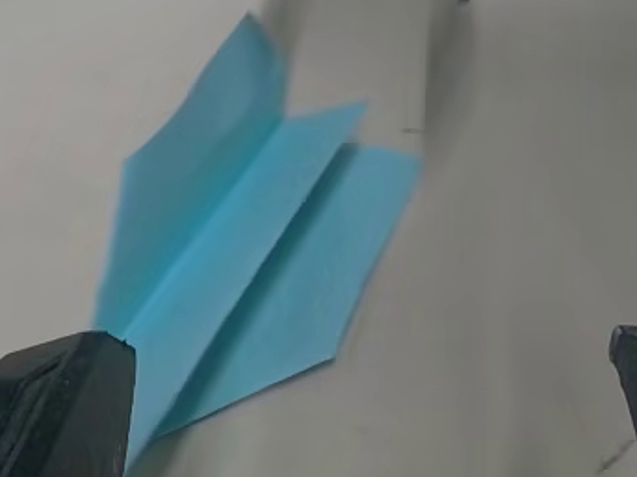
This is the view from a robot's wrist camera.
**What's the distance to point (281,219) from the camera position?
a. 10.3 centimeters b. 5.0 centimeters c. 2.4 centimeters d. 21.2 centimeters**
d

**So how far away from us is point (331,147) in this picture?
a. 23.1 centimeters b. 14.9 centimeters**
a

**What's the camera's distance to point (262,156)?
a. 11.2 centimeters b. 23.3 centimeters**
b

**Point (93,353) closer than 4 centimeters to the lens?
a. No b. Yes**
a

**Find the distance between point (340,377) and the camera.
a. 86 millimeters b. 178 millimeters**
b

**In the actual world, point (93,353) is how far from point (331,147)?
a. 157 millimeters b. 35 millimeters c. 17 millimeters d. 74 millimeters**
a

